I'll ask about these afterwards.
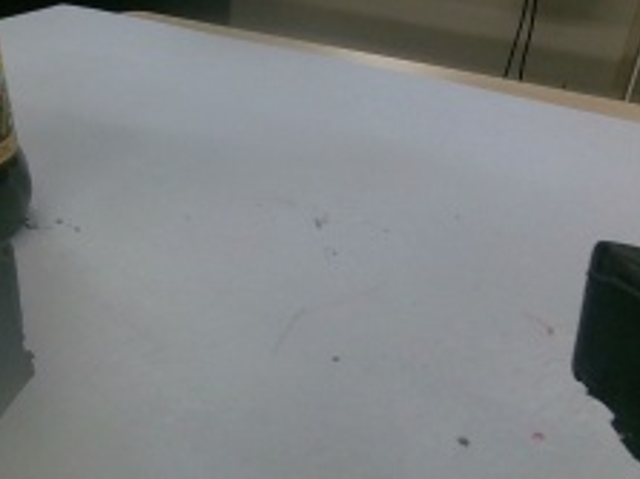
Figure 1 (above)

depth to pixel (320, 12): 165.9 cm
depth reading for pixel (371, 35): 162.9 cm
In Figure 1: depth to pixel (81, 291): 22.8 cm
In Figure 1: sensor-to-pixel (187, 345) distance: 20.8 cm
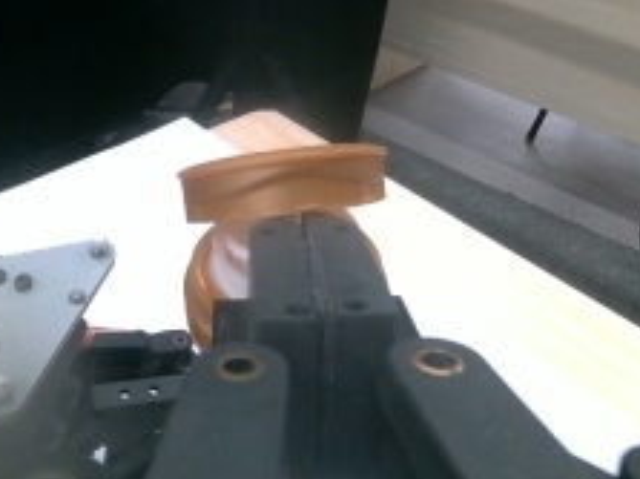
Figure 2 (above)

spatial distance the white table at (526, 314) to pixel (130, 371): 32.9 cm
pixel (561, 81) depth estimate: 147.1 cm
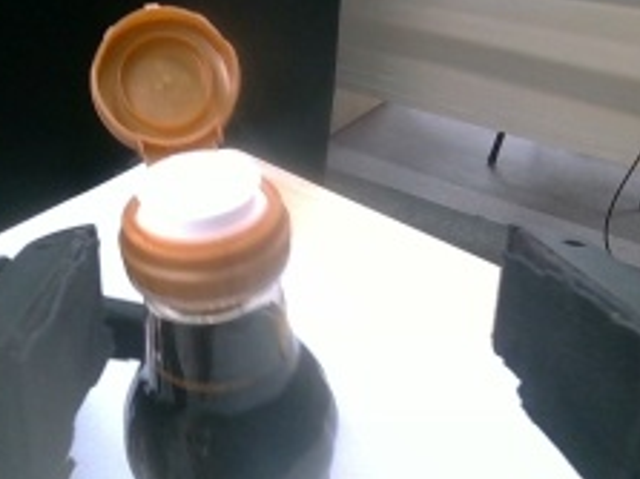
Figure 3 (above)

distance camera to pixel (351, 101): 213.1 cm
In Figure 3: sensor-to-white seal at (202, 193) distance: 13.0 cm
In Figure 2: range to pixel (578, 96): 146.4 cm
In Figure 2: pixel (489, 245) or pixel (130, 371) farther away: pixel (489, 245)
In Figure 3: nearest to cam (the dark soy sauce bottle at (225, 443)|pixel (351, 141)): the dark soy sauce bottle at (225, 443)
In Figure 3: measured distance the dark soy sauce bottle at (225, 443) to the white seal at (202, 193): 6.6 cm
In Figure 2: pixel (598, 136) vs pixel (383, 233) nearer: pixel (383, 233)
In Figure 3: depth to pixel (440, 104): 164.0 cm
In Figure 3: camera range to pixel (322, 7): 141.5 cm
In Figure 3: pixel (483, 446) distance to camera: 36.1 cm
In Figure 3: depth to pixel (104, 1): 101.2 cm
